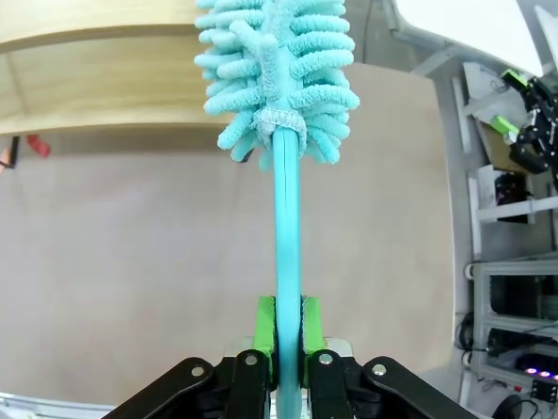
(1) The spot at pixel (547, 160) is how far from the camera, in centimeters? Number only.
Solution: 38.1
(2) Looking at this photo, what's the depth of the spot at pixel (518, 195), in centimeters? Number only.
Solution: 175.5
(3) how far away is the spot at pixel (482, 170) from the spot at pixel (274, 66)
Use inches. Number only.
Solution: 81.1
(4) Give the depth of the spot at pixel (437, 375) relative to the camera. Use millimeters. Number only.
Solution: 1585
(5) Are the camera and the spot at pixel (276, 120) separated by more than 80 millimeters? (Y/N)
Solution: Y
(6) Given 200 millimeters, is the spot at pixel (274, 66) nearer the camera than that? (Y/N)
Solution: Y
